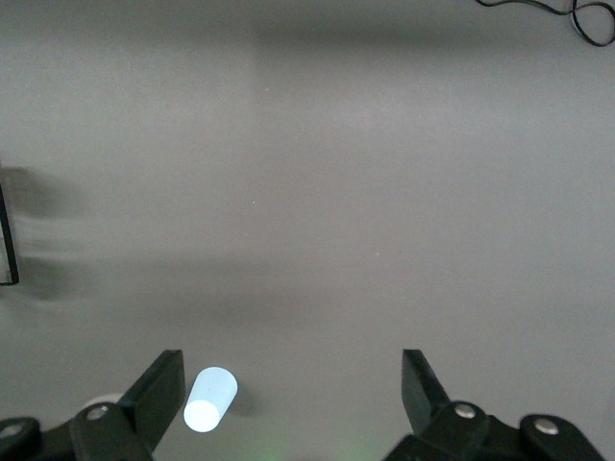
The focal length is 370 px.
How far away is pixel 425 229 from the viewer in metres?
0.60

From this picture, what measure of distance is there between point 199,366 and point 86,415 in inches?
23.63

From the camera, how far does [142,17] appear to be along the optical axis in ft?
1.78

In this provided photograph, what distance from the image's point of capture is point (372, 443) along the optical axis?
68.2 centimetres

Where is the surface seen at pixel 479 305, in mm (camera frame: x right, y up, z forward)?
(285, -124, 620)

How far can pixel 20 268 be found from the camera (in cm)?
63.0

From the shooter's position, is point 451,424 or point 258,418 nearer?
point 451,424

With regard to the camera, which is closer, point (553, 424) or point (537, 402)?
point (553, 424)

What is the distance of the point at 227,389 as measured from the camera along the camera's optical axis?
63.3 cm

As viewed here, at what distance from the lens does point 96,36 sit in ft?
1.80

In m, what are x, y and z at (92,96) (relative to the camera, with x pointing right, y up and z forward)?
(-0.335, 0.209, 0.567)

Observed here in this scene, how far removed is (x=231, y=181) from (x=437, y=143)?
325 mm

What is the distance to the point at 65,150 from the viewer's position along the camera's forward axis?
586 millimetres

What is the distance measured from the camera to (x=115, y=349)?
0.66 m

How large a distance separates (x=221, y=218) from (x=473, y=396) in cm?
53.8

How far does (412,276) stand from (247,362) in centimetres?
32.4

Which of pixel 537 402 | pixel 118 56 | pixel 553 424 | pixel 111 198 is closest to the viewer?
pixel 553 424

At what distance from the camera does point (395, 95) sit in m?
0.56

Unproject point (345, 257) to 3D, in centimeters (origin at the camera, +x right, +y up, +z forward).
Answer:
(5.8, -4.2, 60.9)

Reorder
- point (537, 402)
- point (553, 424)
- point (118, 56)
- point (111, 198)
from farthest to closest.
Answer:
1. point (537, 402)
2. point (111, 198)
3. point (118, 56)
4. point (553, 424)

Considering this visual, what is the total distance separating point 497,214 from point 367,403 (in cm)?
39.6

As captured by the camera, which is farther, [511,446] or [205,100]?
[205,100]

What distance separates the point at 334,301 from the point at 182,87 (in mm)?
415
